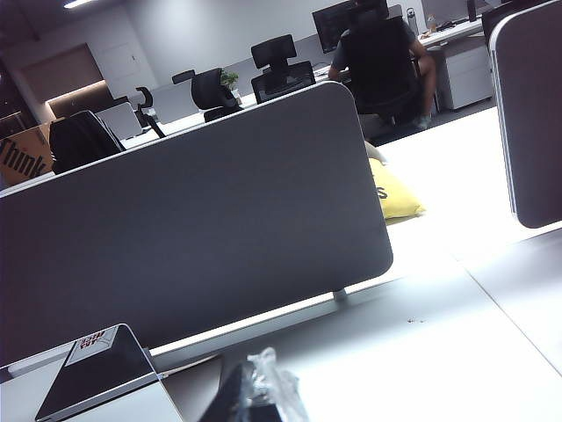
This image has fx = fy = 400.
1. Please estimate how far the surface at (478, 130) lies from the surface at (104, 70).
approx. 5.51 m
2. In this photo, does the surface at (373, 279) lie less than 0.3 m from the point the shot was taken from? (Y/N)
N
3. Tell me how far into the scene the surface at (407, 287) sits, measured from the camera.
approx. 0.67 m
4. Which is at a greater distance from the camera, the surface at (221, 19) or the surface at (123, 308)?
the surface at (221, 19)
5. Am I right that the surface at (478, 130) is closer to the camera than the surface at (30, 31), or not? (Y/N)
Y
